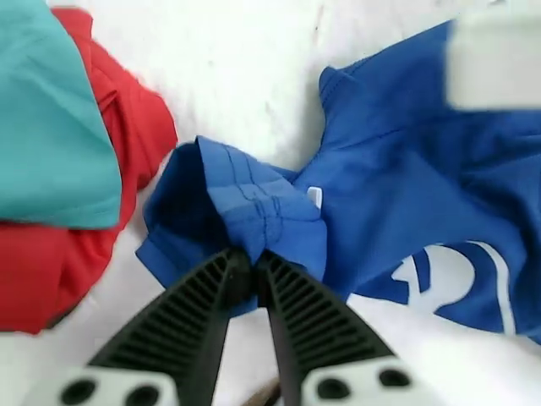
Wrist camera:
What distance is the surface at (480, 246) from the camera at?
I'd say 22.4 cm.

How far away from the viewer does the surface at (226, 62) sit?
Its depth is about 24.4 cm.

Would you say the surface at (297, 156) sits under 10 cm away from the camera? (Y/N)
N

Please estimate how far the surface at (480, 246) lies from the surface at (109, 176).
It comes to 21.7 cm.

what is distance of the surface at (520, 144) to the camera
Depth: 22.0 cm.

Camera-to-surface at (324, 141) range?
That's 22.9 cm.

If I drew a straight line from the surface at (520, 144) to the surface at (324, 141), how long would it be?
Straight line: 11.2 cm.

Checking: how far is the surface at (379, 296) from my camera right now?
Somewhere near 24.0 cm.

